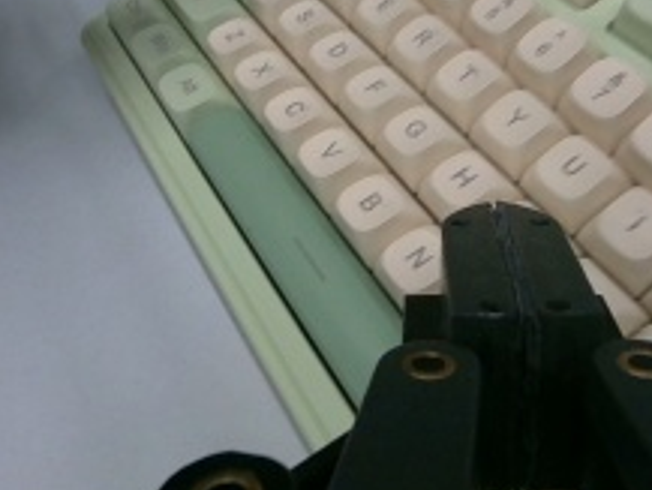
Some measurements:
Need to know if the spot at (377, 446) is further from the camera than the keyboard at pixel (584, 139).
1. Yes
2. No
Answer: 2
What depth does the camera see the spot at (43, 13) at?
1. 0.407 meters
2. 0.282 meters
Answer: 2
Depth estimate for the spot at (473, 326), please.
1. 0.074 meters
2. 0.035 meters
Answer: 1
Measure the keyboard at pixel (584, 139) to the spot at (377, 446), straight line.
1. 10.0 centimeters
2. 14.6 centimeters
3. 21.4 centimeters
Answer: 1
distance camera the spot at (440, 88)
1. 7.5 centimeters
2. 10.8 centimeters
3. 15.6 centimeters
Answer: 3
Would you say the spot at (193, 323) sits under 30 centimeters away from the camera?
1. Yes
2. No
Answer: 1
